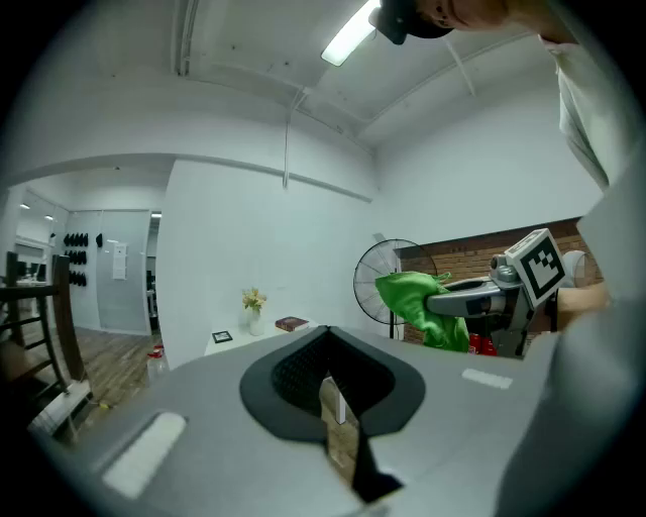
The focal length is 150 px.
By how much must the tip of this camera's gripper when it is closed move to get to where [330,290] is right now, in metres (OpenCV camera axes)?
(0.063, 0.289, 1.415)

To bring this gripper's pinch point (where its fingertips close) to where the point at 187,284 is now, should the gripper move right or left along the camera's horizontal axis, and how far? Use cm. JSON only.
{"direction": "left", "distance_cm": 100.9}

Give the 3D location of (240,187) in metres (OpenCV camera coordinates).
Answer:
(-0.718, -0.603, 1.162)

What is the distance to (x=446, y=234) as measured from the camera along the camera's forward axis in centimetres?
134.6

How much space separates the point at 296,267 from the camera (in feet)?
4.47

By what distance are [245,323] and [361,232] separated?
62.66 inches

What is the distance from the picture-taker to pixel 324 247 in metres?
1.55

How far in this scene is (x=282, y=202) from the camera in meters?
1.35

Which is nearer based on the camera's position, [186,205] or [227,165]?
[186,205]

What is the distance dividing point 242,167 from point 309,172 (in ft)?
2.17

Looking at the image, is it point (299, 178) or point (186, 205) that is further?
point (299, 178)

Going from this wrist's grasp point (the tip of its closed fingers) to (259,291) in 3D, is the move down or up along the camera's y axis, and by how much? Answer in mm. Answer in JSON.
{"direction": "down", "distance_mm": 230}

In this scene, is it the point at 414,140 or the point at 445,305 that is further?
the point at 414,140

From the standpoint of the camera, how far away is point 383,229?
2.02 meters

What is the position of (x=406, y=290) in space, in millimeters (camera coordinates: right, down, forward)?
(120, 49, 202)

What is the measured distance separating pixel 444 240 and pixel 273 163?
1.91m

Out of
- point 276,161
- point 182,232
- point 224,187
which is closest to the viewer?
point 182,232

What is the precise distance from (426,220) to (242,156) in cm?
201.3

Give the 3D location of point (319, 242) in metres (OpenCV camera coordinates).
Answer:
(-0.042, -0.139, 1.520)

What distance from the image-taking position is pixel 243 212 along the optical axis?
116.4 centimetres

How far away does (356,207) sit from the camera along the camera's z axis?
1881 millimetres

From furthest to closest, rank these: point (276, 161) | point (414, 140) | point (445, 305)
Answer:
point (414, 140) > point (276, 161) > point (445, 305)

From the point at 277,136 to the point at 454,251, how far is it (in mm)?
2260

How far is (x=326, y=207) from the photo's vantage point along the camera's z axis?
63.63 inches

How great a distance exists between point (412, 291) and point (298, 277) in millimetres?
1224

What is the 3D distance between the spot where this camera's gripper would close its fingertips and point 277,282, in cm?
122.5

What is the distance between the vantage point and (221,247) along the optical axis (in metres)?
1.05
